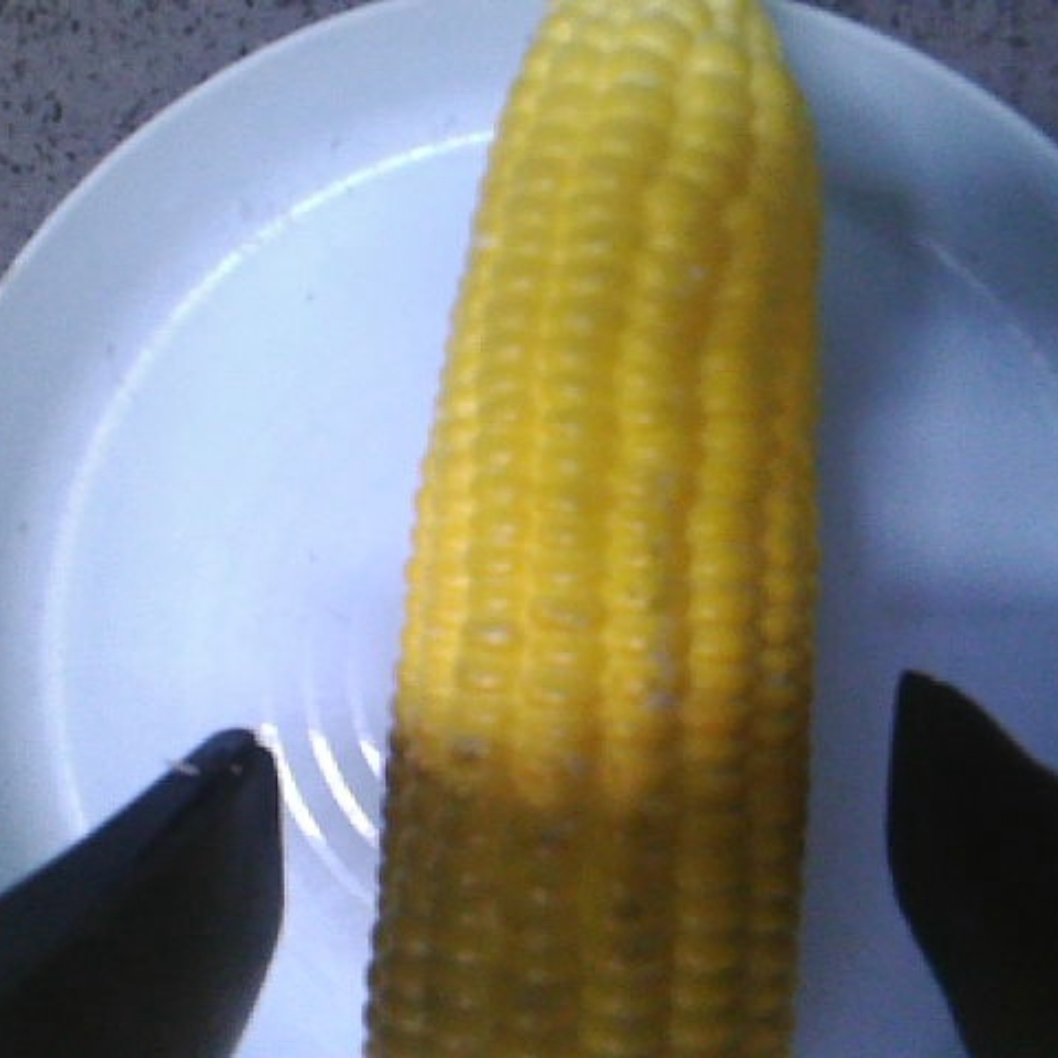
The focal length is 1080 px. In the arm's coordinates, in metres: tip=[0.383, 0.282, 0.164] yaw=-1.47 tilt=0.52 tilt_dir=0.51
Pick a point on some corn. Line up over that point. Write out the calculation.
Corn: at (611, 554)
Where the gripper would land: (598, 801)
Error right in the image ≈ 0.005 m
Error up in the image ≈ 0.026 m
Image right, in the arm's axes = (cos(yaw), sin(yaw)) = (cos(-1.47), sin(-1.47)) = (0.101, -0.995)
Image up, in the arm's axes = (-sin(yaw), cos(yaw)) = (0.995, 0.101)
Move = error right * image right + error up * image up = 0.005 * (0.101, -0.995) + 0.026 * (0.995, 0.101) = (0.026, -0.002) m
New position = tip + move = (0.383, 0.282) + (0.026, -0.002) = (0.409, 0.280) m
Length of the move = sqrt(0.026^2 + (-0.002)^2) = 0.026 m
Lined up before the move (within 0.02 m)? 0.026 >= 0.02, so no
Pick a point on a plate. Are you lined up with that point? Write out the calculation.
Plate: at (139, 508)
Where the gripper would land: (598, 801)
Error right in the image ≈ -0.077 m
Error up in the image ≈ 0.039 m
Image right, in the arm's axes = (cos(yaw), sin(yaw)) = (cos(-1.47), sin(-1.47)) = (0.101, -0.995)
Image up, in the arm's axes = (-sin(yaw), cos(yaw)) = (0.995, 0.101)
Move = error right * image right + error up * image up = -0.077 * (0.101, -0.995) + 0.039 * (0.995, 0.101) = (0.031, 0.081) m
New position = tip + move = (0.383, 0.282) + (0.031, 0.081) = (0.414, 0.363) m
Length of the move = sqrt(0.031^2 + 0.081^2) = 0.087 m
Lined up (within 0.02 m)? 0.087 >= 0.02, so no
